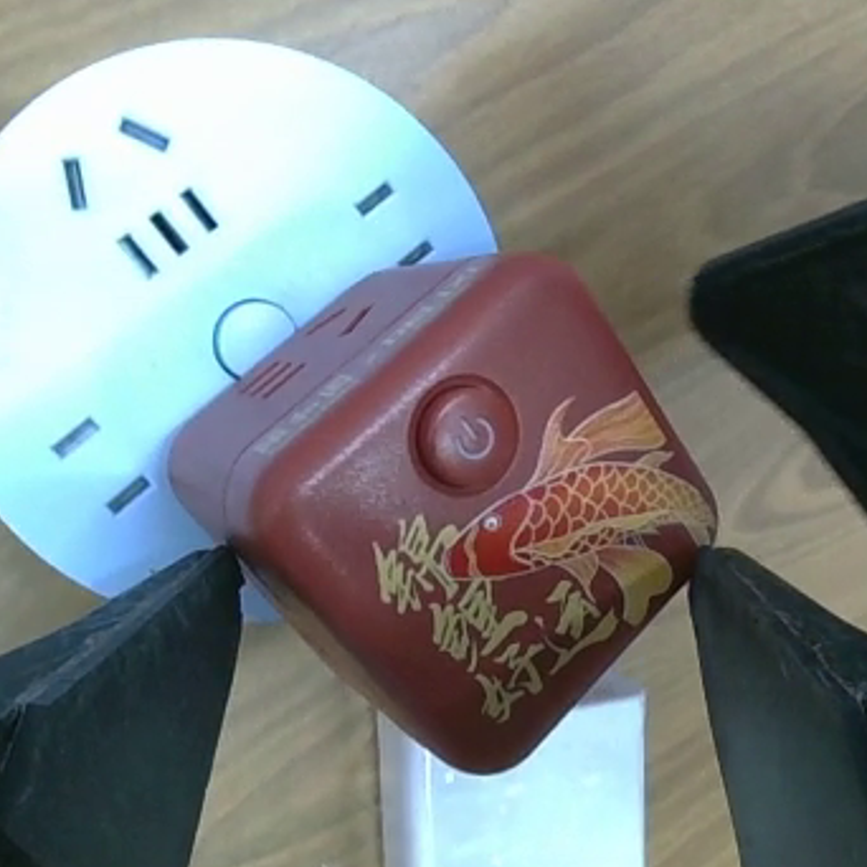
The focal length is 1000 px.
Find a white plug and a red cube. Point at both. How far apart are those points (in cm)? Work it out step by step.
White plug: at (173, 209), depth ≈ 15.9 cm
Red cube: at (455, 482), depth ≈ 12.4 cm
Difference across the image ≈ 6.4 cm
Depth difference = 15.9 − 12.4 = 3.5 cm
Distance = √(difference across the image² + depth difference²) = √(6.4² + 3.5²) = 7.3 cm
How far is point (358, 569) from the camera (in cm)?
12.1
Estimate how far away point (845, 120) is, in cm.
24.9
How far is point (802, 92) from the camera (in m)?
0.24
